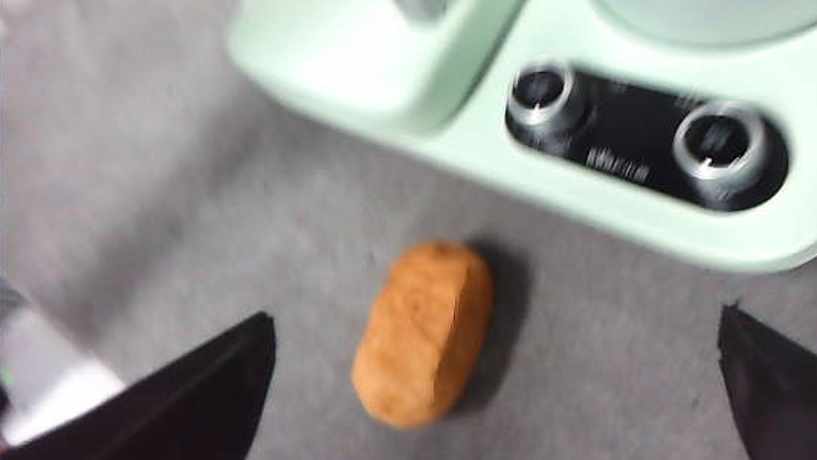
Figure out the length of the potato @ [420, 344].
=> 9.0cm
Before I do anything, I need to know how wide the potato @ [420, 344] is.
=> 5.6cm
